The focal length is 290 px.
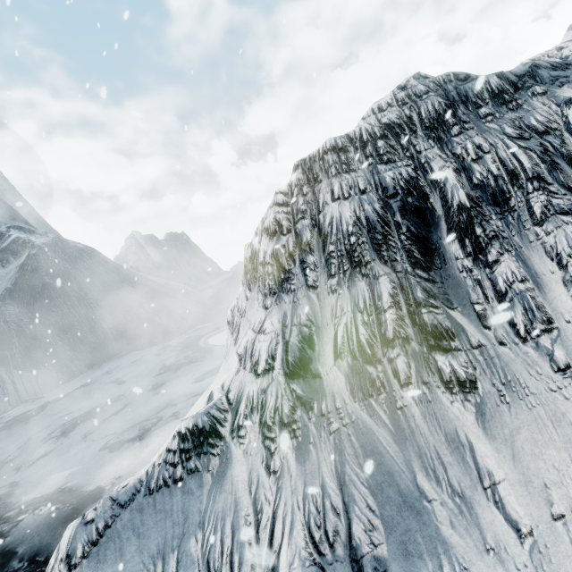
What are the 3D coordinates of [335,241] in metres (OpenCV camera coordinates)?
(0.73, -0.65, 4.21)

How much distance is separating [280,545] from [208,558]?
2.26ft

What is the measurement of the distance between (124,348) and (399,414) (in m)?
21.0

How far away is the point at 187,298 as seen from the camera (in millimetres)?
28938

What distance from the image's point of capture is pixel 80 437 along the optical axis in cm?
820

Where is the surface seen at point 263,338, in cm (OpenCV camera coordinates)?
(-32, 73, 400)

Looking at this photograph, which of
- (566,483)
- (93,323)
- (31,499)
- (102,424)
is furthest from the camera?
(93,323)

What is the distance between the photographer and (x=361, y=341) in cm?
348

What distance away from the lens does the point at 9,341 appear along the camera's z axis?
17.4 m

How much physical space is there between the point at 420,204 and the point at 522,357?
7.44ft

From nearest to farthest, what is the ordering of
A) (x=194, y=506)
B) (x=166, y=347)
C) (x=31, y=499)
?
1. (x=194, y=506)
2. (x=31, y=499)
3. (x=166, y=347)

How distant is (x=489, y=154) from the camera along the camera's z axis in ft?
13.1

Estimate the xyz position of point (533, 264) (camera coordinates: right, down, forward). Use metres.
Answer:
(2.84, -0.24, 3.29)

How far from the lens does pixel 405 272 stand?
3.69 metres

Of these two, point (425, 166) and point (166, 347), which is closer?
point (425, 166)

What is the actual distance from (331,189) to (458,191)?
1823 mm

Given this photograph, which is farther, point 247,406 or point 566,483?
point 247,406

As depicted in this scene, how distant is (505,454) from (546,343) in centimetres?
119

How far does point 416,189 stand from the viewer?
4.18 metres

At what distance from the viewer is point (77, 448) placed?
764 centimetres

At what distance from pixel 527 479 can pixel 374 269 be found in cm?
249

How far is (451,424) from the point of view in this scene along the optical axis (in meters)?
2.84
